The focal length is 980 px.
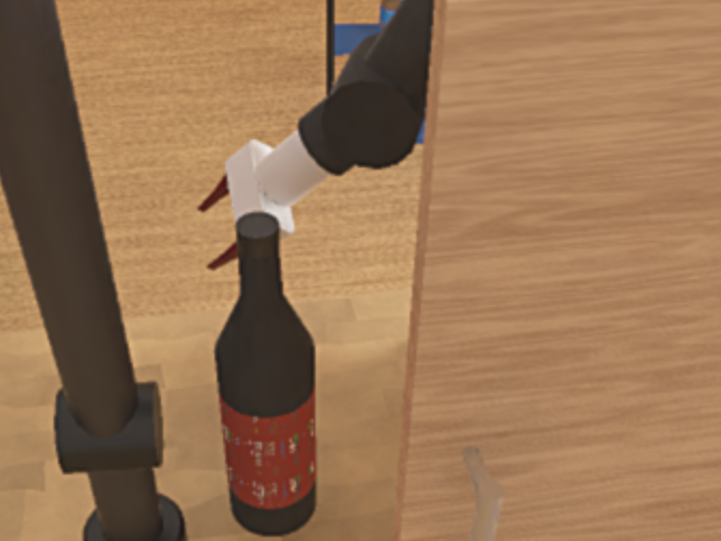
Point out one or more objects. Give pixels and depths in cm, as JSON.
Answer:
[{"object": "bottle", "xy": [267, 391], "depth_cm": 70.8}]

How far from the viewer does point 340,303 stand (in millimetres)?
1059

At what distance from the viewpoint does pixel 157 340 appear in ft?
3.304

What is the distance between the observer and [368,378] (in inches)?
38.23

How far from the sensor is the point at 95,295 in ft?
1.920
